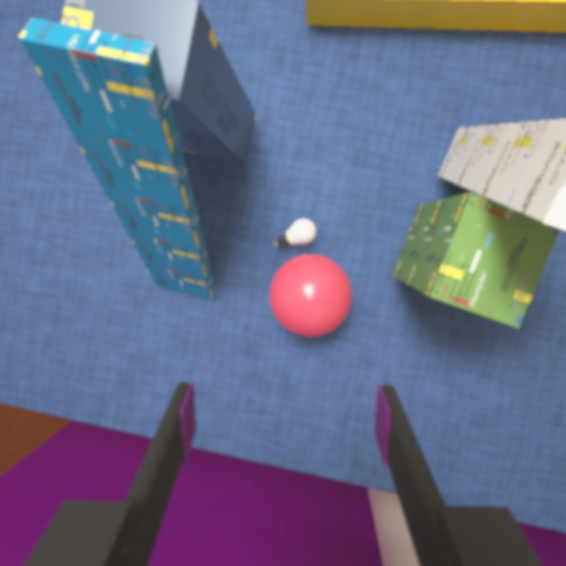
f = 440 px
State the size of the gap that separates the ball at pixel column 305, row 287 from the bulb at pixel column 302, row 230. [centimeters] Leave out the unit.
1.2
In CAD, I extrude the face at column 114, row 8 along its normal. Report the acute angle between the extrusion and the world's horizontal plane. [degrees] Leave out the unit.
90
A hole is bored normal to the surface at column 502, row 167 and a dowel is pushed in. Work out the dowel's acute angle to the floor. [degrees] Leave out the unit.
0
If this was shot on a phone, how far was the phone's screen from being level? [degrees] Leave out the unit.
8
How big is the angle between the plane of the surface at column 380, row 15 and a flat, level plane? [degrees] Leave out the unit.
90
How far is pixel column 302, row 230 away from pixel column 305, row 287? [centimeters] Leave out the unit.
6.1
